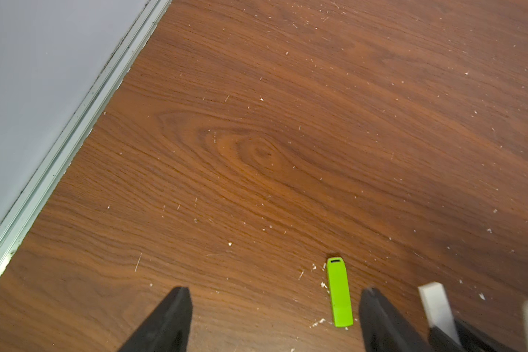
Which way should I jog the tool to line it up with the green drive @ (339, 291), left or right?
That's right.
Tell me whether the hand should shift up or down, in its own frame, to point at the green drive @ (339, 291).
Go down.
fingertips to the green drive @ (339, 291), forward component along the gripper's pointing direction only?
It's 0.093 m.
